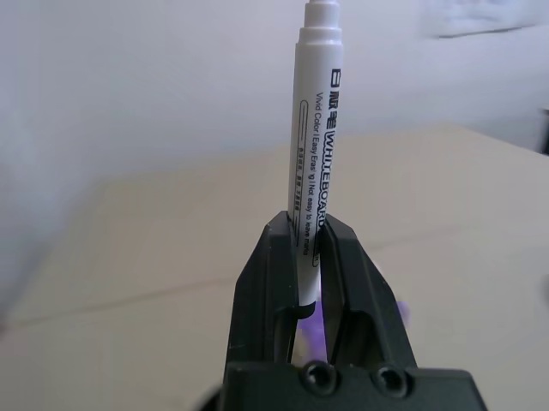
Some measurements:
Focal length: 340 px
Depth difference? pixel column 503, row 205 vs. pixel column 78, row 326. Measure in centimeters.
Pixel column 503, row 205 is farther by 18.5 cm.

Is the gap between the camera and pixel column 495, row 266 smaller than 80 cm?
Yep

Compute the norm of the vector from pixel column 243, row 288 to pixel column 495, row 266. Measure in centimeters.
53.6 cm

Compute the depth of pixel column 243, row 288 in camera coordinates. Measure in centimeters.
Somewhere near 9.2 cm.

